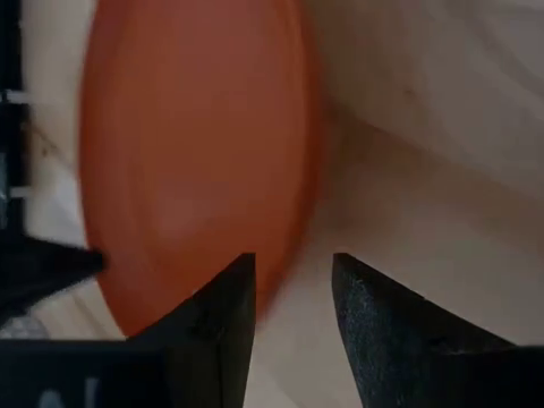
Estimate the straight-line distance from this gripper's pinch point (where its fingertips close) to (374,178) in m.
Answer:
0.053

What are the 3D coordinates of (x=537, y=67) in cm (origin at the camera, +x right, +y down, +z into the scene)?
(7.5, -3.9, 10.4)

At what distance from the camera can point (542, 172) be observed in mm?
107

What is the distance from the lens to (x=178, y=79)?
0.637 ft

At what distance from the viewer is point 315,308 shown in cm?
16.8

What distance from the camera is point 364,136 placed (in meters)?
0.141

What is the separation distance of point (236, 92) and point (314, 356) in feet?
0.424

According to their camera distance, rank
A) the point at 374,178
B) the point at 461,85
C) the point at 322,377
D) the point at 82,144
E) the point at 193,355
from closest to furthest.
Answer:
the point at 193,355
the point at 461,85
the point at 374,178
the point at 322,377
the point at 82,144

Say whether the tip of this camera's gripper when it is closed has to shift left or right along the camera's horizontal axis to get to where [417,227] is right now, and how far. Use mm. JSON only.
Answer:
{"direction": "right", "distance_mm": 44}

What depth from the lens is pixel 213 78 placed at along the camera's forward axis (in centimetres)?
17.8

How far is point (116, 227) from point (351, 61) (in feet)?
0.547

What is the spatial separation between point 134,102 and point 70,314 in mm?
276

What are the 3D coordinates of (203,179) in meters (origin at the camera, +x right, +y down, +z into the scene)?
(-0.035, -0.012, 0.189)

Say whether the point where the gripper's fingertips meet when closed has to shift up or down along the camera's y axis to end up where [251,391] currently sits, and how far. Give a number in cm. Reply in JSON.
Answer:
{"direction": "down", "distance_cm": 8.7}

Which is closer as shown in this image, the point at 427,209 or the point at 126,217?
the point at 427,209

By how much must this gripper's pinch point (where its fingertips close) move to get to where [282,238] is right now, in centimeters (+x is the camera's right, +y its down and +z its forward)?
(-0.4, -0.5, 5.2)

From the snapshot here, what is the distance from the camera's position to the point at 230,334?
65 mm

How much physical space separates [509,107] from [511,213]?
3.2 cm

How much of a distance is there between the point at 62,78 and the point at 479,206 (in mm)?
330

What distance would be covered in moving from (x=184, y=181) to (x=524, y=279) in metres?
0.155

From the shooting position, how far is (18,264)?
19.2cm

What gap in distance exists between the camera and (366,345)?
0.080 m

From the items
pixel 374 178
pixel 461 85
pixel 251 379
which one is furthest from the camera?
pixel 251 379

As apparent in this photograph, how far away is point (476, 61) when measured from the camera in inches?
4.48

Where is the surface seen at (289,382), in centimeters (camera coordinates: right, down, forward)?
(0.9, 9.1, 18.6)

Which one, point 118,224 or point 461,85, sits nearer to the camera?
point 461,85

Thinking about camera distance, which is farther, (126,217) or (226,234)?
(126,217)
